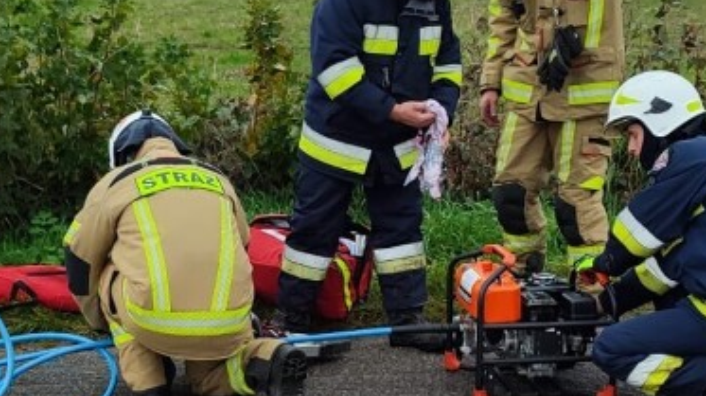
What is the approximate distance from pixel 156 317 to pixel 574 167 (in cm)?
278

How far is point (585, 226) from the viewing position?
567 cm

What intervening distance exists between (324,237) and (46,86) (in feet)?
7.78

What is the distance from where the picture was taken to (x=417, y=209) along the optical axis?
5.17 metres

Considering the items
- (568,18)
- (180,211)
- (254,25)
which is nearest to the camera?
(180,211)

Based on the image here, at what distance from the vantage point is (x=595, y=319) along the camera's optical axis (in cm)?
437

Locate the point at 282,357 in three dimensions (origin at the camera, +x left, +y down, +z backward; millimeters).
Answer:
(282, 635, -3881)

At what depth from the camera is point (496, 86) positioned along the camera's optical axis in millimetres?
6013

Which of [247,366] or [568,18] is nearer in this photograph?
[247,366]

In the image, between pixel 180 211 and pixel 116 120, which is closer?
pixel 180 211

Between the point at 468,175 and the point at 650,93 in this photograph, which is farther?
the point at 468,175

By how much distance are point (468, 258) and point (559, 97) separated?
140cm

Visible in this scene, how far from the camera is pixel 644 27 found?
26.3 feet

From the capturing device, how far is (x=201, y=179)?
13.4ft

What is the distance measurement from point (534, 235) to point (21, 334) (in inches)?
118

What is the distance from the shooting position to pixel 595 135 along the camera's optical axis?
18.3 feet

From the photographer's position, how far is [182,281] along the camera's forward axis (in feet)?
12.6

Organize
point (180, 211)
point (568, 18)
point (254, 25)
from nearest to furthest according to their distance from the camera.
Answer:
1. point (180, 211)
2. point (568, 18)
3. point (254, 25)

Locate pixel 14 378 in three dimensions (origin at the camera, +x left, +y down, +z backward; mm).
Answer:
(1553, 824, -4353)

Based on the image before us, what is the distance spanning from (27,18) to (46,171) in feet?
3.29

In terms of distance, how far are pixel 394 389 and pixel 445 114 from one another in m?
1.41

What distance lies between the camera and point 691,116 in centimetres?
435

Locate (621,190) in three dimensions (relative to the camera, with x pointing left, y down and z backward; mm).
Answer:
(-1912, -49, -7231)
